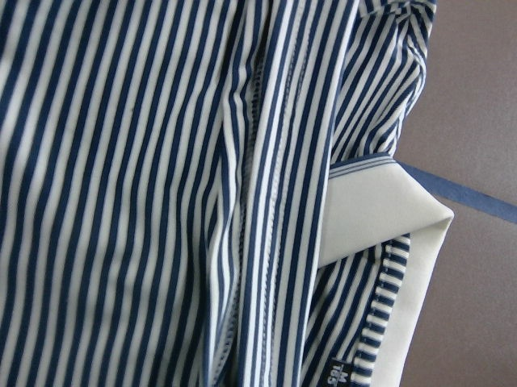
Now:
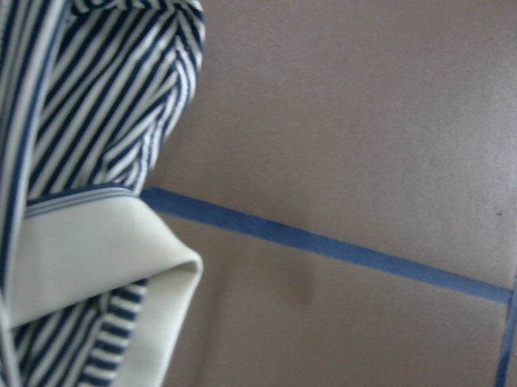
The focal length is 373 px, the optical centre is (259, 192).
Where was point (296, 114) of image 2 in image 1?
[492, 103]
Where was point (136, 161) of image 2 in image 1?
[395, 136]
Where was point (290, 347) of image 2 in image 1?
[499, 302]
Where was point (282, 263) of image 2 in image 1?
[490, 229]
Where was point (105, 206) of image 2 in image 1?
[387, 172]
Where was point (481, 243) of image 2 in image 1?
out of view
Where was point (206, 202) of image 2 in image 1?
[435, 175]
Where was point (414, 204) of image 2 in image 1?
out of view
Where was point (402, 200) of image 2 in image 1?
out of view
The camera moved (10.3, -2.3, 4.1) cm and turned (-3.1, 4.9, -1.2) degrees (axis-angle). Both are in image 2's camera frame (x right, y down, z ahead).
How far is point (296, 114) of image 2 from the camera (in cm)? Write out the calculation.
Same point in image 1: (492, 103)
Lens distortion: small
With the camera's turn undone = (492, 103) rotated by (3.1, -4.9, 1.2) degrees = (455, 91)
Shift in x = 455 - 296 = 159 px
Pixels from centre = 455 - 259 = 196 px
Depth = (focal length · move right - pixels from centre · move ahead) / shift = (373 · 10.3 - 196 · 4.1) / 159 = (3841.9 - 803.6) / 159 = 3038.3 / 159 = 19.1 cm
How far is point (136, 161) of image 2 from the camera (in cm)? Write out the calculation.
Same point in image 1: (395, 136)
Lens distortion: small
With the camera's turn undone = (395, 136) rotated by (3.1, -4.9, 1.2) degrees = (362, 119)
Shift in x = 362 - 136 = 226 px
Pixels from centre = 362 - 259 = 103 px
Depth = (focal length · move right - pixels from centre · move ahead) / shift = (373 · 10.3 - 103 · 4.1) / 226 = (3841.9 - 422.3) / 226 = 3419.6 / 226 = 15.1 cm
